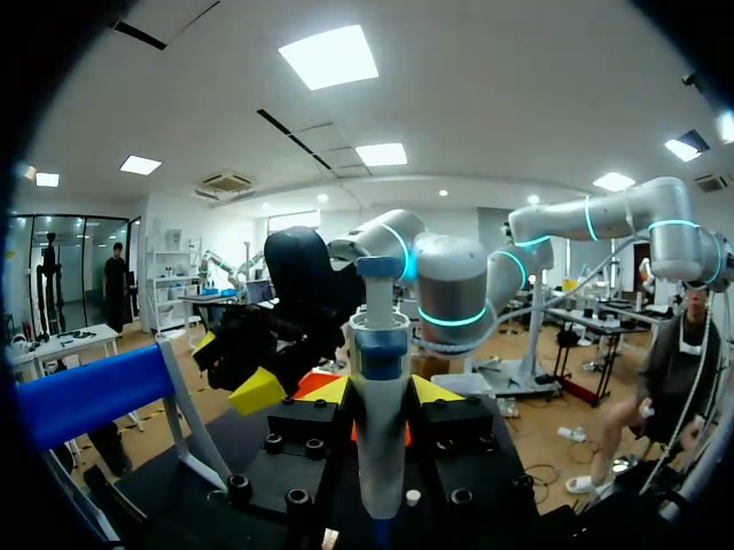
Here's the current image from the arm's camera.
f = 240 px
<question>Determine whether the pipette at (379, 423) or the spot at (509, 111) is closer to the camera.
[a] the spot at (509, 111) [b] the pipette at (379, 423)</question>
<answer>b</answer>
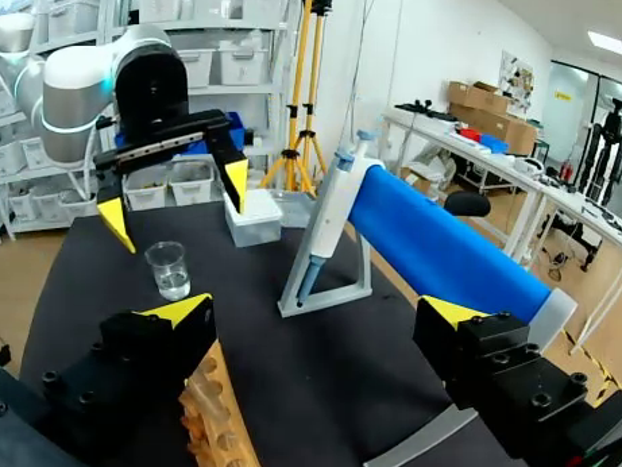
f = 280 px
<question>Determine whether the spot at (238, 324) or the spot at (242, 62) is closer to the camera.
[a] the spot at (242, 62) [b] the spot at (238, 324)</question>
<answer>b</answer>
